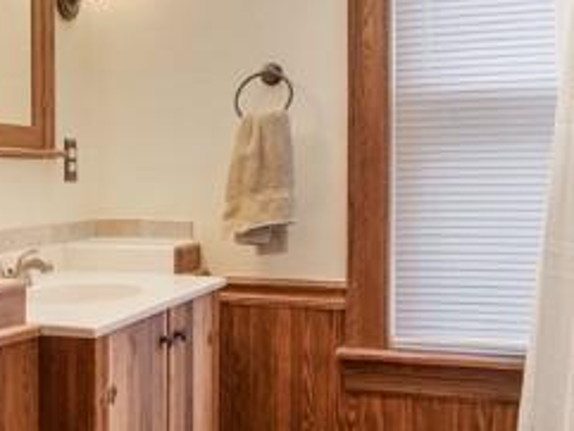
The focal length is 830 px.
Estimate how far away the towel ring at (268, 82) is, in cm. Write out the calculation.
Endpoints: (233, 94), (294, 94)
Real size ≈ 19.8 cm
Apparent size = 294 - 233 = 61 px
Distance = focal length * real size / apparent size = 830 * 19.8 / 61 = 269.4 cm
